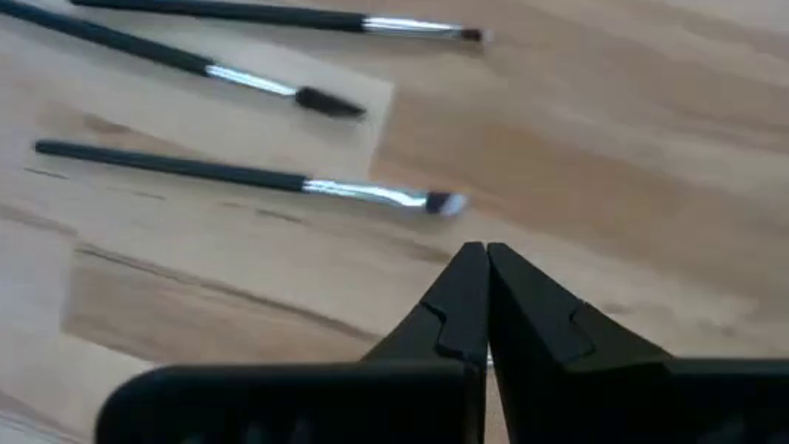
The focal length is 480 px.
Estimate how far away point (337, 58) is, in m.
0.162
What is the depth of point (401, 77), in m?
0.162
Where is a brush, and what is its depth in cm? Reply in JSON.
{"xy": [246, 176], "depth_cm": 17.0}
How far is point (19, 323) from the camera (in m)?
0.188
